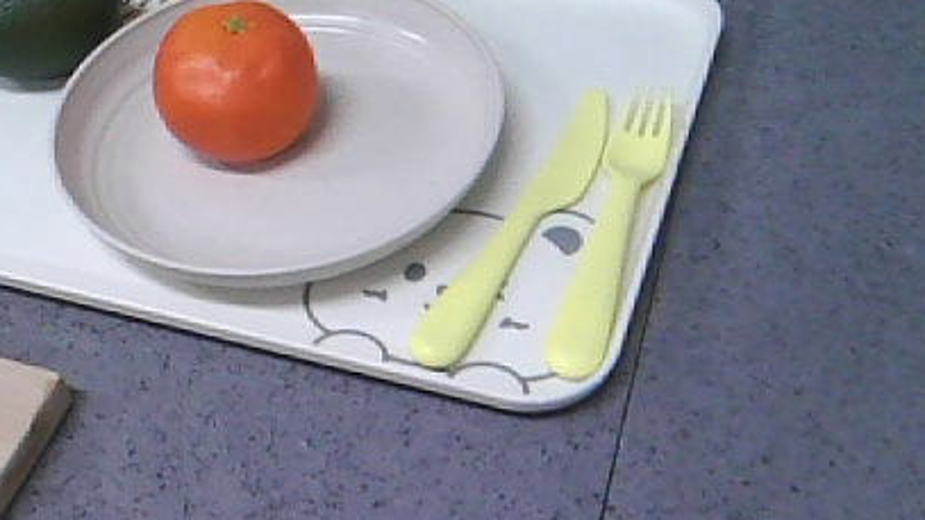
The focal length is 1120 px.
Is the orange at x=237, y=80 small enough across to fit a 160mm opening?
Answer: yes
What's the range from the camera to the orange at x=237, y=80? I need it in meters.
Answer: That's 0.462m.
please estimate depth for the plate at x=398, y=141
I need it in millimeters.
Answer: It's roughly 506mm from the lens.
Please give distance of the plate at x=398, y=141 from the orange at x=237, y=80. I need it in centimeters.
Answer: They're about 8.4cm apart.
